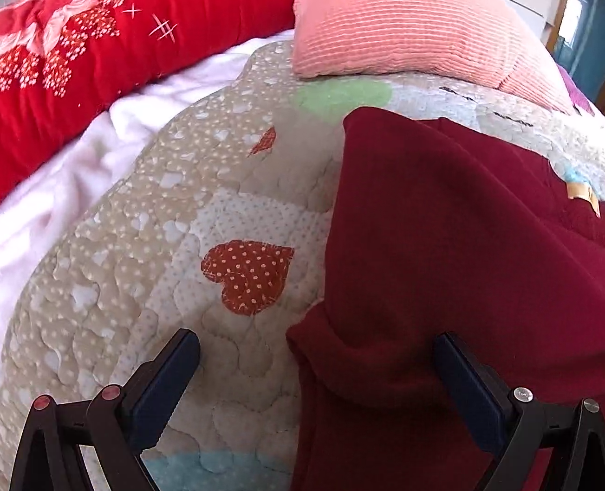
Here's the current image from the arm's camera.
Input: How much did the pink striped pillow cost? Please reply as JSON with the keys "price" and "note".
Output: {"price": null, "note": "The photo doesn't show what the pillow cost, so I can't tell."}
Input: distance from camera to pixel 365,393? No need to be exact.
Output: ~92 millimetres.
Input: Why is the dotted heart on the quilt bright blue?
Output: The dotted heart isn't blue; it's a reddish-brown with pale dots.
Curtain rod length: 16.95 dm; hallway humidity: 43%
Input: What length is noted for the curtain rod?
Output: The curtain rod's noted length is 16.95 dm.
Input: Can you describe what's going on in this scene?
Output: A dark red piece of fabric lies folded on a pale patterned quilt decorated with hearts, with a pink pillow behind it and a bright red cushion or cloth at the upper left. Two dark gripper fingers reach in from the bottom of the view, one beside the fabric and one over it.
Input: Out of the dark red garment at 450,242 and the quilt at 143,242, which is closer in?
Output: The dark red garment.
